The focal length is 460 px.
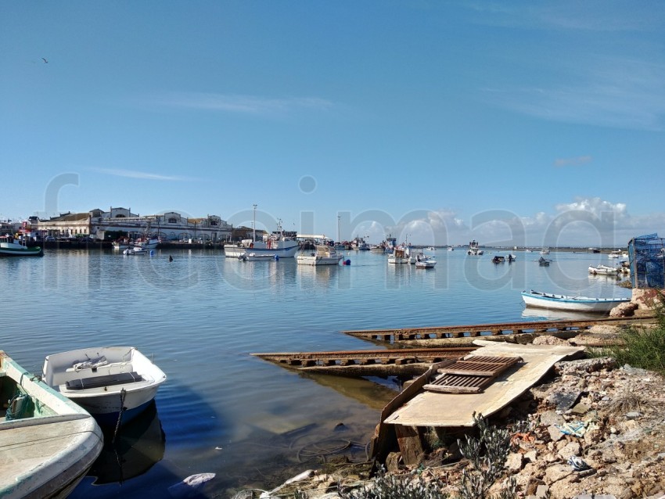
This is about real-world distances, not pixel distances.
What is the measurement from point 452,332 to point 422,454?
11.9 metres

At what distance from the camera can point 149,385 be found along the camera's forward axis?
1009cm

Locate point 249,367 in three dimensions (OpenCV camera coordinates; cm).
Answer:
(-279, 394, 1555)

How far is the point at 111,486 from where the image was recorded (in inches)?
320

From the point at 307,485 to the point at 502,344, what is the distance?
7.94 m

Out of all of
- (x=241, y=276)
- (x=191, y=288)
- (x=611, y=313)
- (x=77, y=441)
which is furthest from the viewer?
(x=241, y=276)

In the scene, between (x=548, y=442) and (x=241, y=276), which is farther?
(x=241, y=276)

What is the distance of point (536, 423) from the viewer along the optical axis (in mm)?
7508

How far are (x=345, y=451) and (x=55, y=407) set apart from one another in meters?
5.35

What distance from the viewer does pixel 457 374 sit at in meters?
9.83

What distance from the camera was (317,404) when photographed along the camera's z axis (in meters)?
12.2

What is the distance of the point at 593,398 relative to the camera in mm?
7762

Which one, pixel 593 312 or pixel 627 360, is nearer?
pixel 627 360

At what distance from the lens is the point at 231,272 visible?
62094mm

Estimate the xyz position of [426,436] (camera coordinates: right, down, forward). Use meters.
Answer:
(1.63, 3.24, 8.04)

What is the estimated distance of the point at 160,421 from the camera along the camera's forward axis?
10719 mm

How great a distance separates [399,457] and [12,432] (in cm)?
599

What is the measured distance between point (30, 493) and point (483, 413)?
639cm

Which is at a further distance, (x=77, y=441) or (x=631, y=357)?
(x=631, y=357)

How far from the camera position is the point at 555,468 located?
222 inches

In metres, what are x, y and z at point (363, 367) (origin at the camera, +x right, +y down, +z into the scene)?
(0.96, 3.68, 14.42)

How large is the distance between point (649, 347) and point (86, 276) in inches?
1963

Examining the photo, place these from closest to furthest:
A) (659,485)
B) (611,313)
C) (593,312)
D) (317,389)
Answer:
(659,485), (317,389), (611,313), (593,312)
